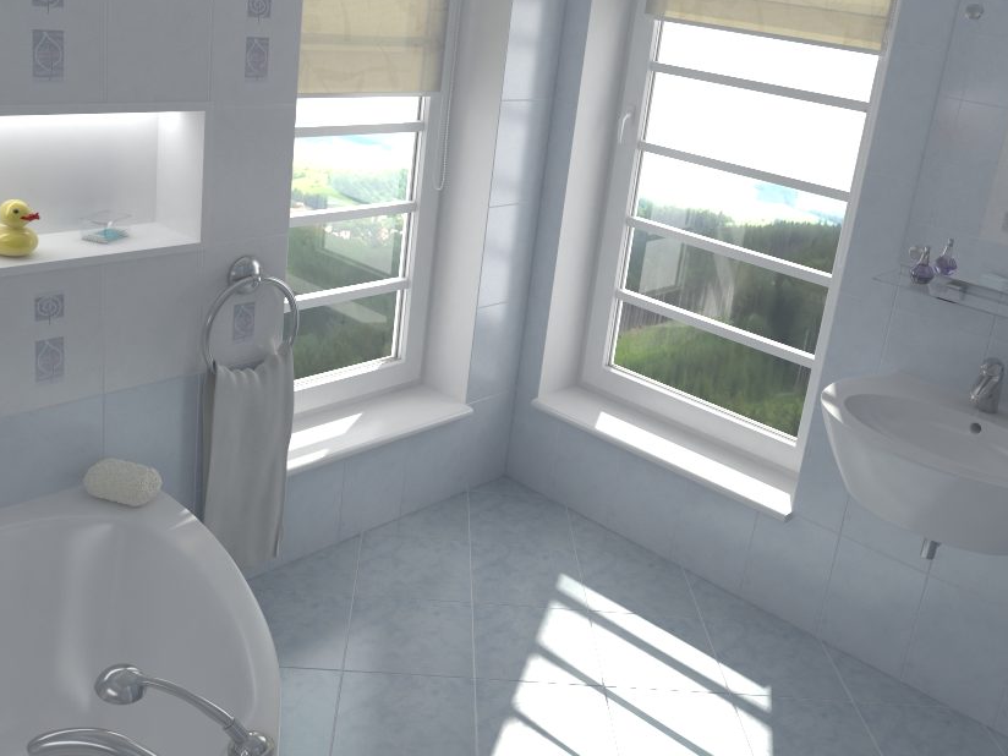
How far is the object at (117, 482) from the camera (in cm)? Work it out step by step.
Edge pixels: (86, 471), (159, 491)
True size ≈ 17.4 cm
Size in the image = sqrt((159 - 86)^2 + (491 - 471)^2) = 76 px
Focal length ≈ 1080 px
Depth = focal length * true size / size in the image = 1080 * 17.4 / 76 = 247.3 cm
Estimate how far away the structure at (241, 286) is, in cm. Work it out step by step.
Edge pixels: (252, 257), (212, 373)
True size ≈ 31.3 cm
Size in the image = sqrt((252 - 212)^2 + (373 - 257)^2) = 123 px
Depth = focal length * true size / size in the image = 1080 * 31.3 / 123 = 274.8 cm
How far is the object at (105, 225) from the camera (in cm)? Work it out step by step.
Edge pixels: (80, 227), (130, 227)
True size ≈ 11.6 cm
Size in the image = 130 - 80 = 50 px
Depth = focal length * true size / size in the image = 1080 * 11.6 / 50 = 250.6 cm
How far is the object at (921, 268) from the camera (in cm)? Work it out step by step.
Edge pixels: (921, 246), (922, 284)
True size ≈ 9.3 cm
Size in the image = sqrt((922 - 921)^2 + (284 - 246)^2) = 38 px
Depth = focal length * true size / size in the image = 1080 * 9.3 / 38 = 264.3 cm
